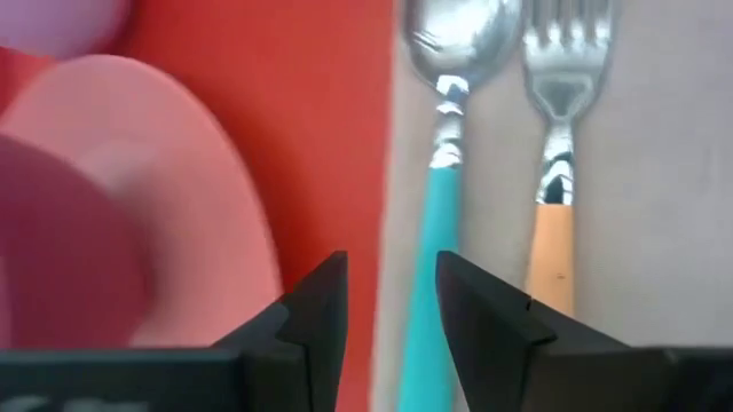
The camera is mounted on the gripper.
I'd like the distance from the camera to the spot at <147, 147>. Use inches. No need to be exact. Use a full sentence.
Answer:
The spot at <147, 147> has a depth from the camera of 7 inches.
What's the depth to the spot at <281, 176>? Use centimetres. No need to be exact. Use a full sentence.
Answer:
In camera coordinates, the spot at <281, 176> has a depth of 16 centimetres.
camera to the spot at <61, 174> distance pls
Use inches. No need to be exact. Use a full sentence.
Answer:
In camera coordinates, the spot at <61, 174> has a depth of 6 inches.
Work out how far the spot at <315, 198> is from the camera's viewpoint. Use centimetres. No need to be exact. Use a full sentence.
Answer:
From where the picture was taken, the spot at <315, 198> is about 16 centimetres away.
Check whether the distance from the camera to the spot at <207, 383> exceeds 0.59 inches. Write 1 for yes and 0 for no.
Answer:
1
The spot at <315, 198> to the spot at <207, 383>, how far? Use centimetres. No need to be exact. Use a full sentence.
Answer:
The real-world distance between the spot at <315, 198> and the spot at <207, 383> is approximately 13 centimetres.
